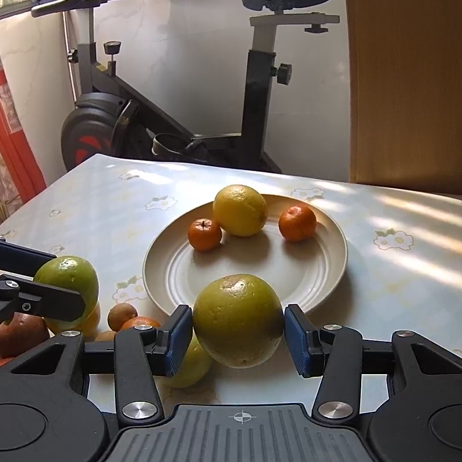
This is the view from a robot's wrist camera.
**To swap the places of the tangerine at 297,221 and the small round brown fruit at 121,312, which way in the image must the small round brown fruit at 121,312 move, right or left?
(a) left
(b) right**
(b)

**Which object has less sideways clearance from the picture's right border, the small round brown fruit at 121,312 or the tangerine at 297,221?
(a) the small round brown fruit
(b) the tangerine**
(b)

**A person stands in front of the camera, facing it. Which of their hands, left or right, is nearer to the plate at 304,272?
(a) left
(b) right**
(a)

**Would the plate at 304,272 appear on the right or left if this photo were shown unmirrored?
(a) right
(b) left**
(a)

